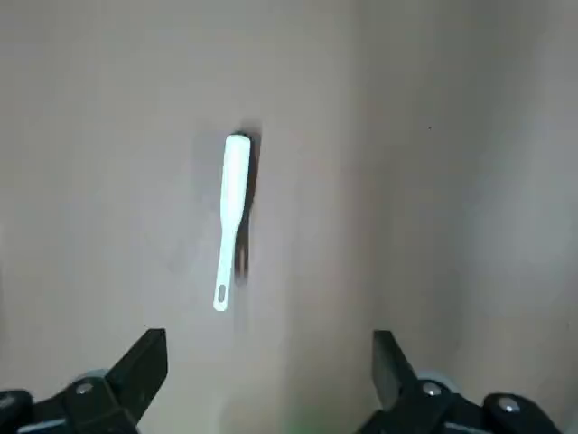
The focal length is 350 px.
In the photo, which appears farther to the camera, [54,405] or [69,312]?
[69,312]

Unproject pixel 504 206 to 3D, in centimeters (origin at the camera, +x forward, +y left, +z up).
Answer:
(60.1, -37.0, 2.7)

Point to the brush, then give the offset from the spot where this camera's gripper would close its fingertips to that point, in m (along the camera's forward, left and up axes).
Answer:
[230,218], offset (0.412, 0.089, 0.057)

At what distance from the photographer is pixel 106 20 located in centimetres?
56.5

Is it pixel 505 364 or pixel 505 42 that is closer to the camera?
pixel 505 42

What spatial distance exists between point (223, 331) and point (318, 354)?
182 mm

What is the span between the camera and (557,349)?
64.1 centimetres

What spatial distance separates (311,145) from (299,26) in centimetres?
18.9

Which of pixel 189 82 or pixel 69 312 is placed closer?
pixel 189 82

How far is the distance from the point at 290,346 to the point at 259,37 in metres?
0.541

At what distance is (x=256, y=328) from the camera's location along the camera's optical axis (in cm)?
64.9

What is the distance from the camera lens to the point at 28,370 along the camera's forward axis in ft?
2.203

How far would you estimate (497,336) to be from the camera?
640 mm

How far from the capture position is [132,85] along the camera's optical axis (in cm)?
58.1

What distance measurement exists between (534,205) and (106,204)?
74.7 centimetres

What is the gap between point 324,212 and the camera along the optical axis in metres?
0.610

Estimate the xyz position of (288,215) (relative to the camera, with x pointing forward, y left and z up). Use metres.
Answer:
(0.612, 0.004, 0.011)

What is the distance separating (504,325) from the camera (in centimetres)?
63.7
